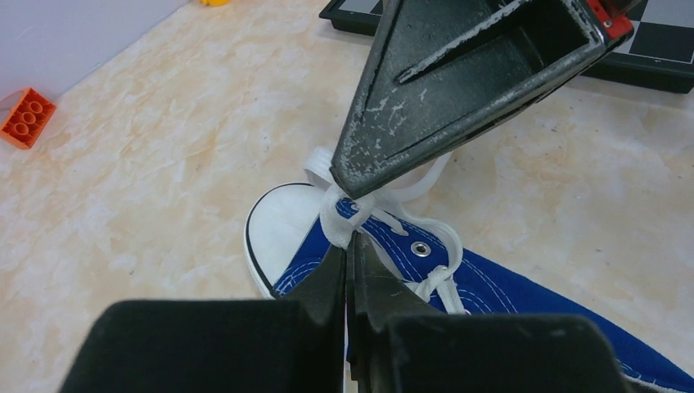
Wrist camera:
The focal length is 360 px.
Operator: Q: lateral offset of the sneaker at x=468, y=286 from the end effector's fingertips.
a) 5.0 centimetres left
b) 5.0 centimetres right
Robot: b
